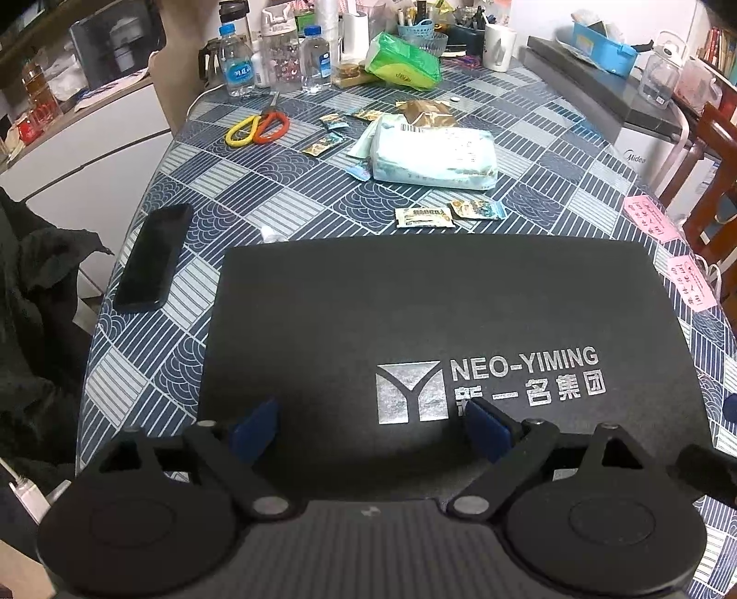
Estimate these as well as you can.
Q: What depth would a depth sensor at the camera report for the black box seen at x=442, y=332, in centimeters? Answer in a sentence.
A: The camera is separated from the black box seen at x=442, y=332 by 17.8 centimeters.
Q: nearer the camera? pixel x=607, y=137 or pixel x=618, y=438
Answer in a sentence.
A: Weighing pixel x=607, y=137 against pixel x=618, y=438 for camera distance, the nearer is pixel x=618, y=438.
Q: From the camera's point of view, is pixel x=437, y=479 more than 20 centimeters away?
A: no
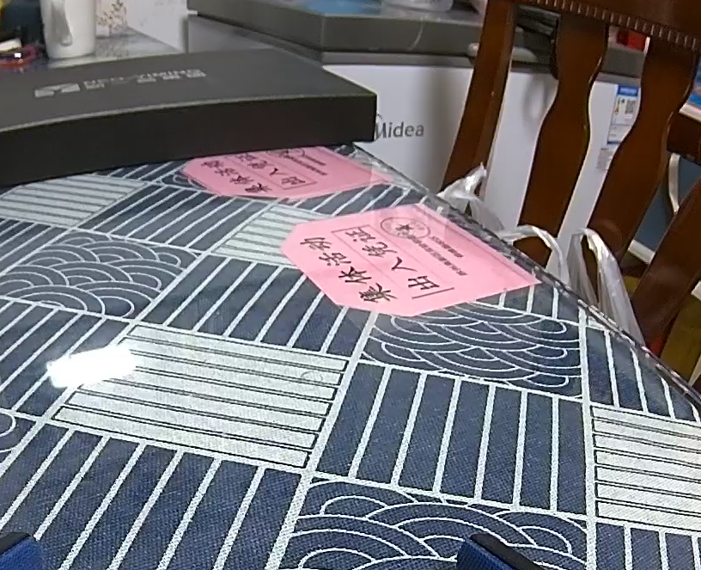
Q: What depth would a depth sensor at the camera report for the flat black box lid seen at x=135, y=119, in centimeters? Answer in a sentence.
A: The camera is separated from the flat black box lid seen at x=135, y=119 by 37.3 centimeters.
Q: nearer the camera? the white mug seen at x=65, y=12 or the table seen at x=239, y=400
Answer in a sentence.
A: Weighing the white mug seen at x=65, y=12 against the table seen at x=239, y=400 for camera distance, the nearer is the table.
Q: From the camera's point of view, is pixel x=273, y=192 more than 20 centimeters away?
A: yes
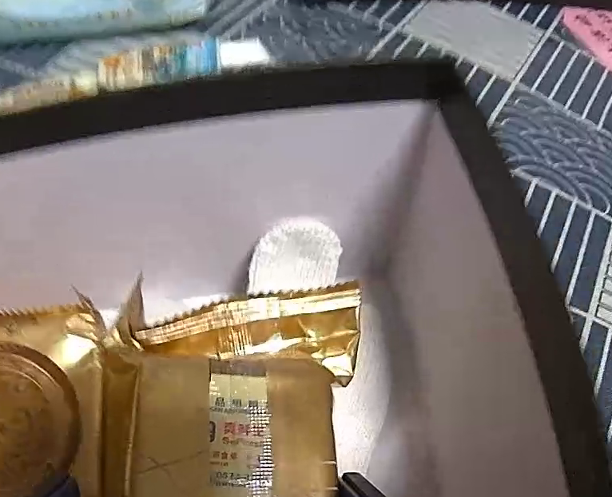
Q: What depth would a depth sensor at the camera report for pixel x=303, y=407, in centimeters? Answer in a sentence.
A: The camera is separated from pixel x=303, y=407 by 15.8 centimeters.
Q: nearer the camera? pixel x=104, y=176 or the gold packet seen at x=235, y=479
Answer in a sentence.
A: Weighing pixel x=104, y=176 against the gold packet seen at x=235, y=479 for camera distance, the nearer is the gold packet seen at x=235, y=479.
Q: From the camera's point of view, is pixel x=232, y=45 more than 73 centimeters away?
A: no
